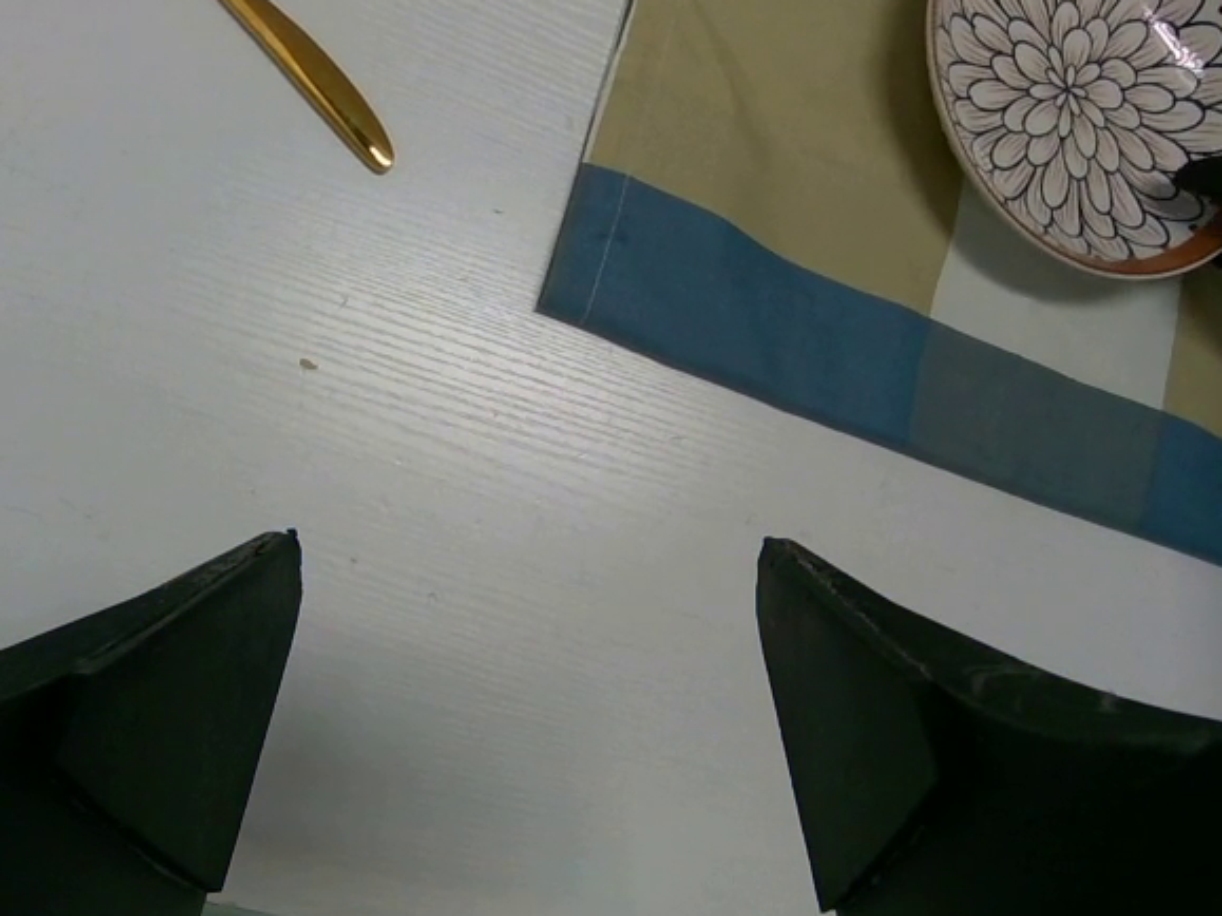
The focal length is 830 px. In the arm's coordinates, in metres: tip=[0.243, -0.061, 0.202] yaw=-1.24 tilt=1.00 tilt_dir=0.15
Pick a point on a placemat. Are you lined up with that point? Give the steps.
Placemat: at (777, 233)
Spot straight below the gripper: (412, 545)
Error right in the image ~ 0.160 m
Error up in the image ~ 0.142 m
Image right, in the arm's axes = (cos(yaw), sin(yaw)) = (cos(-1.24), sin(-1.24)) = (0.325, -0.946)
Image up, in the arm's axes = (-sin(yaw), cos(yaw)) = (0.946, 0.325)
Move = error right * image right + error up * image up = 0.160 * (0.325, -0.946) + 0.142 * (0.946, 0.325) = (0.186, -0.105) m
New position = tip + move = (0.243, -0.061) + (0.186, -0.105) = (0.429, -0.166) m
Length of the move = sqrt(0.186**2 + (-0.105)**2) = 0.214 m
Lined up (within 0.02 m)? 0.214 >= 0.02, so no
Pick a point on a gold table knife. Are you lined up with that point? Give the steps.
Gold table knife: at (290, 47)
Spot straight below the gripper: (412, 545)
Error right in the image ~ -0.054 m
Error up in the image ~ 0.198 m
Image right, in the arm's axes = (cos(yaw), sin(yaw)) = (cos(-1.24), sin(-1.24)) = (0.325, -0.946)
Image up, in the arm's axes = (-sin(yaw), cos(yaw)) = (0.946, 0.325)
Move = error right * image right + error up * image up = -0.054 * (0.325, -0.946) + 0.198 * (0.946, 0.325) = (0.170, 0.115) m
New position = tip + move = (0.243, -0.061) + (0.170, 0.115) = (0.413, 0.054) m
Length of the move = sqrt(0.170**2 + 0.115**2) = 0.205 m
Lined up (within 0.02 m)? 0.205 >= 0.02, so no
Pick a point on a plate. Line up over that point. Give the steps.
Plate: at (1087, 72)
Spot straight below the gripper: (412, 545)
Error right in the image ~ 0.334 m
Error up in the image ~ 0.242 m
Image right, in the arm's axes = (cos(yaw), sin(yaw)) = (cos(-1.24), sin(-1.24)) = (0.325, -0.946)
Image up, in the arm's axes = (-sin(yaw), cos(yaw)) = (0.946, 0.325)
Move = error right * image right + error up * image up = 0.334 * (0.325, -0.946) + 0.242 * (0.946, 0.325) = (0.337, -0.237) m
New position = tip + move = (0.243, -0.061) + (0.337, -0.237) = (0.580, -0.298) m
Length of the move = sqrt(0.337**2 + (-0.237)**2) = 0.412 m
Already lined up (within 0.02 m)? 0.412 >= 0.02, so no
